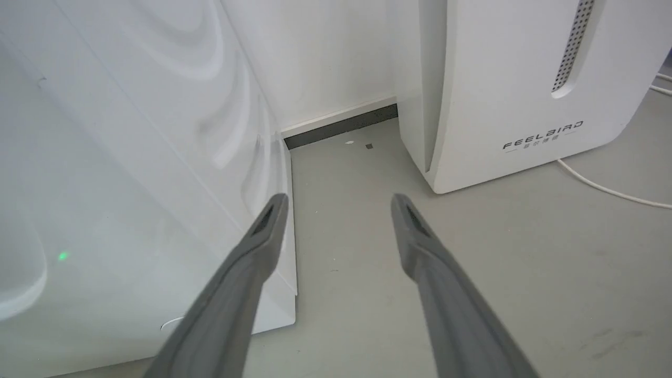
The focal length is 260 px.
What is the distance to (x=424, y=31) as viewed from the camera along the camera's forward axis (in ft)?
1.090

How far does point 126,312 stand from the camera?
29.7 cm

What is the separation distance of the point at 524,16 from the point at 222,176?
39.8 centimetres

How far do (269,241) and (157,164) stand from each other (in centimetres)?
16.7

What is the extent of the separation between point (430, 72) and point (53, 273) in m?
0.493

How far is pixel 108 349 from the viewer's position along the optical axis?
36.8cm

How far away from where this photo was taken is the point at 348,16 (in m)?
0.581

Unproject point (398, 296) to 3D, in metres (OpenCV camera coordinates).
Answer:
(0.103, 0.179, 0.418)

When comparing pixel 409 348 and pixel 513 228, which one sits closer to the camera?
pixel 409 348

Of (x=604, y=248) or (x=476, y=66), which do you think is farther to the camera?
(x=604, y=248)

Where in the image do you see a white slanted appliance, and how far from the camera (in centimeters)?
[499, 79], 34.1 centimeters

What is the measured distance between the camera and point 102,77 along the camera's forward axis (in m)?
0.169

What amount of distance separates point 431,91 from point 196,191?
13.67 inches

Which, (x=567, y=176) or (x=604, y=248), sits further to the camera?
(x=567, y=176)

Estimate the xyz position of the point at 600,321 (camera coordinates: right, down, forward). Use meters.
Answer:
(0.353, 0.178, 0.322)

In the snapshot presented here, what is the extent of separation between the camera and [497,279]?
396mm

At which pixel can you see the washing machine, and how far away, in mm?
(132, 157), 177 mm

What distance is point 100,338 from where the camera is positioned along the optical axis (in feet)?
1.108

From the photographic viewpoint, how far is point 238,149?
0.376 metres
